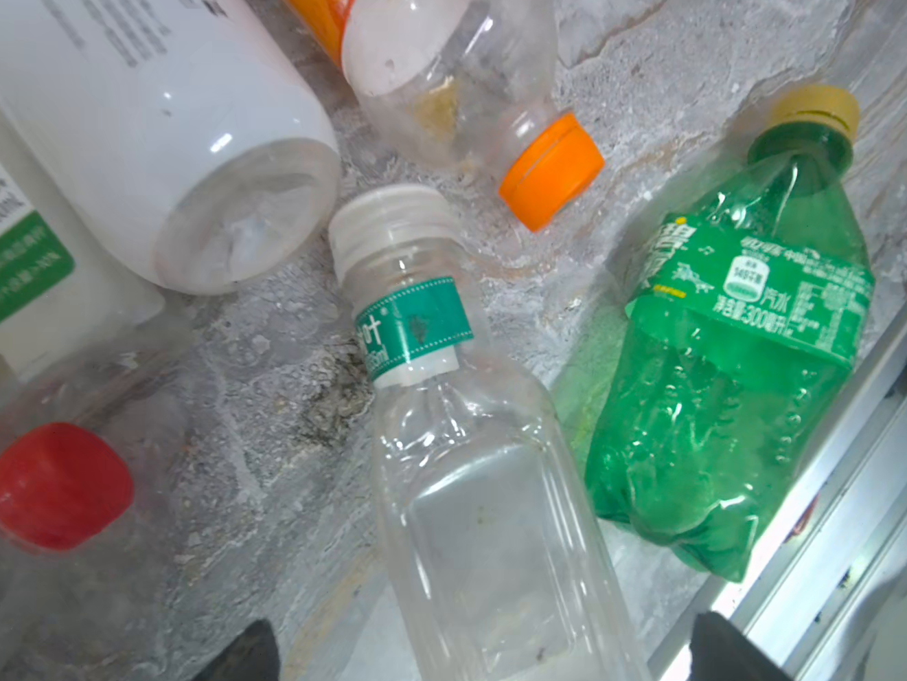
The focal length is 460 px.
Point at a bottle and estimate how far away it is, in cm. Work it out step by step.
Location: (756, 289)
Edges: (666, 545), (830, 88)
Size in the image = sqrt((830 - 666)**2 + (545 - 88)**2) = 486 px
Physical size ~ 15.6 cm
Distance from the camera = focal length * physical size / size in the image = 460 * 15.6 / 486 = 14.8 cm
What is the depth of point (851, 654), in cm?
18.9
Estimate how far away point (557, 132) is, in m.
0.131
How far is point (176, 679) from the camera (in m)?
0.161
